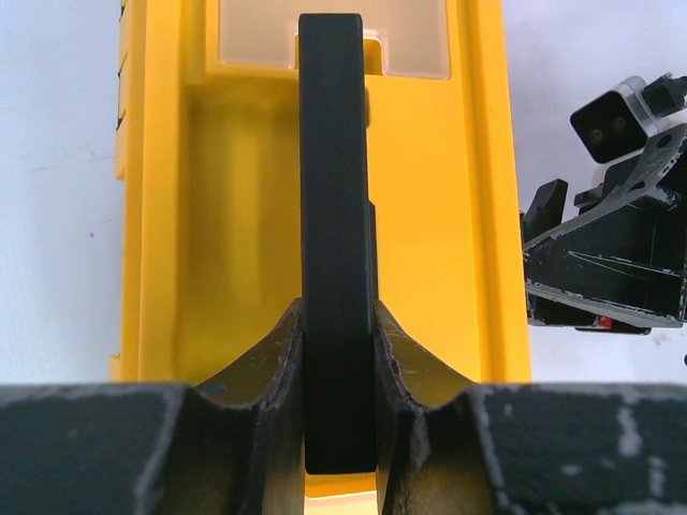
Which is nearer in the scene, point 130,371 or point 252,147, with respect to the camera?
point 130,371

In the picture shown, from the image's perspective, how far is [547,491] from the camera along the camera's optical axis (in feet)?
0.094

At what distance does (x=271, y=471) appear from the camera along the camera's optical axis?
0.064 metres

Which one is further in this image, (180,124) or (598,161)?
(598,161)

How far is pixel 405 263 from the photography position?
17.0 cm

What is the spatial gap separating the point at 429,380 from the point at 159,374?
106mm

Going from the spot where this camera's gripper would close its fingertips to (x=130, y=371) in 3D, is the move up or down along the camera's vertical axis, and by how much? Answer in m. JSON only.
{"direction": "down", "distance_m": 0.023}

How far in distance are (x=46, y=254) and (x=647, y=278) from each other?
0.372 meters

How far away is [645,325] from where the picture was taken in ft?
0.638

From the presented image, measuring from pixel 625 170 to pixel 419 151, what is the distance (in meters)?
0.113

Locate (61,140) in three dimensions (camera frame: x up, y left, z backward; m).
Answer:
(0.089, 0.218, -0.305)

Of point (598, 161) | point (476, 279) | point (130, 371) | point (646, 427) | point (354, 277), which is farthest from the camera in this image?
point (598, 161)

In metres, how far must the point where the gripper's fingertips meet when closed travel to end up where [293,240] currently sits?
0.043

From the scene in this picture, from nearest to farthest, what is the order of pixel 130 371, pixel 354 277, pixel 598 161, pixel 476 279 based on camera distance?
1. pixel 354 277
2. pixel 130 371
3. pixel 476 279
4. pixel 598 161

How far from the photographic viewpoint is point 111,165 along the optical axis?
1.018 feet

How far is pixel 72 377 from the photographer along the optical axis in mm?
289

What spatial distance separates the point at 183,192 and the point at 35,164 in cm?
22.4

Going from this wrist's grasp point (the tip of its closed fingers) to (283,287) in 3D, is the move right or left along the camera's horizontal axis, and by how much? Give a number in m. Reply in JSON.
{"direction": "left", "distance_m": 0.026}

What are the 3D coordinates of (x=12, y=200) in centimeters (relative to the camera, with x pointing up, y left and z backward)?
(4.2, 24.6, -29.4)

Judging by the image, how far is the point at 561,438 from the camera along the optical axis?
31mm

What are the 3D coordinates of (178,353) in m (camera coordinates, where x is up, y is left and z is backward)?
(-0.035, 0.064, -0.150)

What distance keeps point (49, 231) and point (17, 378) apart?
4.11 inches

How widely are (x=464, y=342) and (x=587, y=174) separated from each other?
0.310 m

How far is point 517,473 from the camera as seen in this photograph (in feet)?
0.103

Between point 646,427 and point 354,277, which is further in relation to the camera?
point 354,277

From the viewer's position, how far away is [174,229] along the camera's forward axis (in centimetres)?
15.2

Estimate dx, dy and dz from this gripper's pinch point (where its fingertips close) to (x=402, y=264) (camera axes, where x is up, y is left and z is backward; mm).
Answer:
(16, -22, -21)
